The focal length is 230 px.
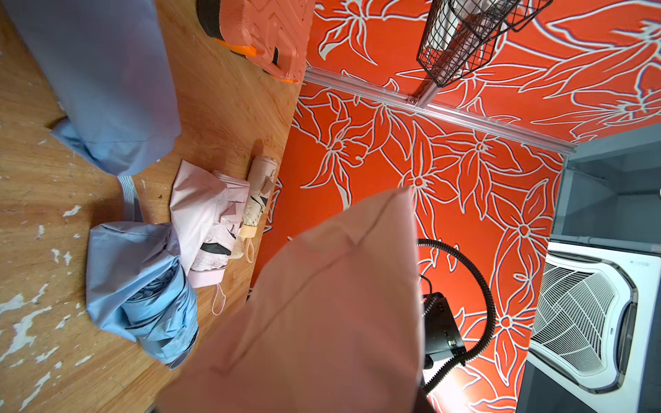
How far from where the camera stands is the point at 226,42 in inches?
10.27

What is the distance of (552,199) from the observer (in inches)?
31.05

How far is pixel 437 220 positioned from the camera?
78.4 centimetres

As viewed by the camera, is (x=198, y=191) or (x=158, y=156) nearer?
(x=158, y=156)

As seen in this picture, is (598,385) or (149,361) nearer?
(149,361)

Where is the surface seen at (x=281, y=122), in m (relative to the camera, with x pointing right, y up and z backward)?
(-0.139, 0.192, -0.613)

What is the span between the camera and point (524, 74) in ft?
1.836

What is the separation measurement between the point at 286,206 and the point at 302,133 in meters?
0.244

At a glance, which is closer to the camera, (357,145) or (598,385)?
(357,145)

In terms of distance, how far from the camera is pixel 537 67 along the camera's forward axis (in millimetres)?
531

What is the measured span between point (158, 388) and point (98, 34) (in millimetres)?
422

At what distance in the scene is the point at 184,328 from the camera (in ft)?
0.873

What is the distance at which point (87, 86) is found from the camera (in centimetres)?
13.2

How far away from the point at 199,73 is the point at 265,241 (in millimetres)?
588

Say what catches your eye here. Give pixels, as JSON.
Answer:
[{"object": "table", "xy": [43, 200]}]

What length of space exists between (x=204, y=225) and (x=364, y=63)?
24.59 inches

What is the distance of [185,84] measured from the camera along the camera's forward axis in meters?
0.249

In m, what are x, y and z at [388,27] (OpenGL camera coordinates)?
(0.126, 0.379, -0.544)
